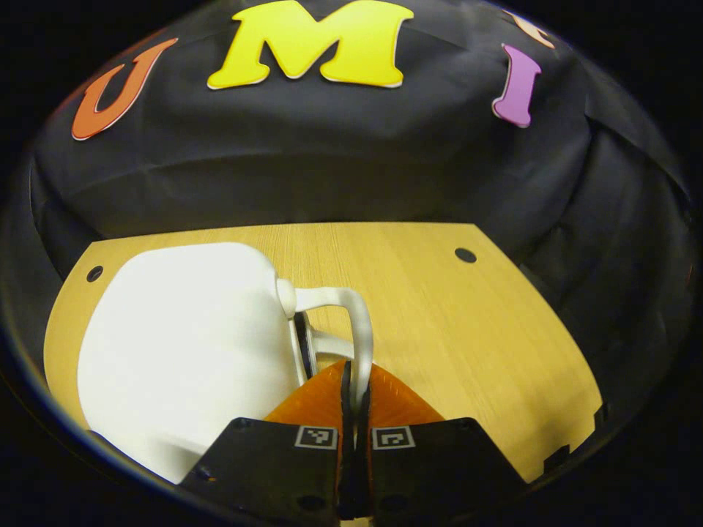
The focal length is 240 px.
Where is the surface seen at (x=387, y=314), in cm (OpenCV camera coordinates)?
(5.3, 8.7, 34.1)

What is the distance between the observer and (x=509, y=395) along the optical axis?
233mm

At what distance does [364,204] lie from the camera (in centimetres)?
48.9

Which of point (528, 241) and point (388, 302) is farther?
point (528, 241)

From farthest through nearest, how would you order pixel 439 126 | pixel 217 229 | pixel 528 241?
pixel 528 241, pixel 217 229, pixel 439 126

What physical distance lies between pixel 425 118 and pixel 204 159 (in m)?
0.42

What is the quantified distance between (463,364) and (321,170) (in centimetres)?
44.4

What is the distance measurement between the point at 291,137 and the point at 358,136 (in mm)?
121

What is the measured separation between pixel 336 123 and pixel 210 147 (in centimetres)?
23.1

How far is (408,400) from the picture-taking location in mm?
90

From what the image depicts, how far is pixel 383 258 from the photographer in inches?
17.39

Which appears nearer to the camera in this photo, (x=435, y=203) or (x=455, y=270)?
(x=455, y=270)

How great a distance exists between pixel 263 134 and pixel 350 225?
0.945 ft

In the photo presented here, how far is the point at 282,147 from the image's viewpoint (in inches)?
13.86

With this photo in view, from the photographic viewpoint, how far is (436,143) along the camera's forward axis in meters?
0.40

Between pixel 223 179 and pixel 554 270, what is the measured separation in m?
0.95

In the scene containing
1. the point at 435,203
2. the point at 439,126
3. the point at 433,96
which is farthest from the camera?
the point at 435,203

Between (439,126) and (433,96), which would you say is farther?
(439,126)

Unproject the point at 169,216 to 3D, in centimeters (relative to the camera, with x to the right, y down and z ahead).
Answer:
(-39.0, -11.5, 37.6)

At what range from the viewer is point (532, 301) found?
1.277 ft

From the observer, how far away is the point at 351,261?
425mm

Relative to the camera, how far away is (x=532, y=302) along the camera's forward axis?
38.6 cm

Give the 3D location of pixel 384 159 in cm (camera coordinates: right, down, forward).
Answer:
(6.3, -23.1, 41.2)
